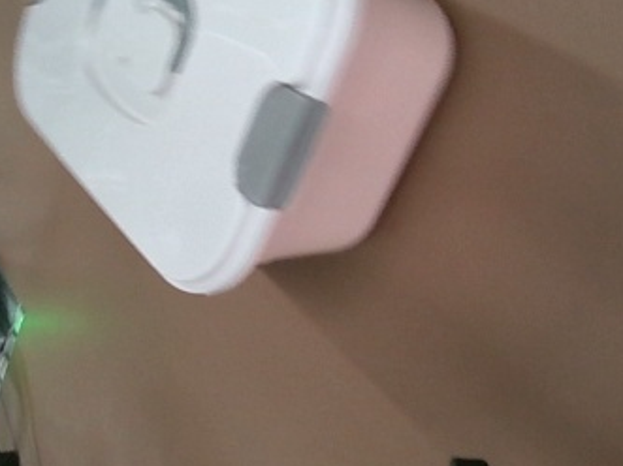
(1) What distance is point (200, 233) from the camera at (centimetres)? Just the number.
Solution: 42.7
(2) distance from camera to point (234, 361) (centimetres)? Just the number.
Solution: 63.1
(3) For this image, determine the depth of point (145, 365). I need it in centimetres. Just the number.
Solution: 72.4
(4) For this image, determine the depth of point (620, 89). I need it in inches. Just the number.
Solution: 16.1
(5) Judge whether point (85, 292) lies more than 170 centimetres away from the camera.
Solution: No
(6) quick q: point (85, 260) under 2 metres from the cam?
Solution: Yes
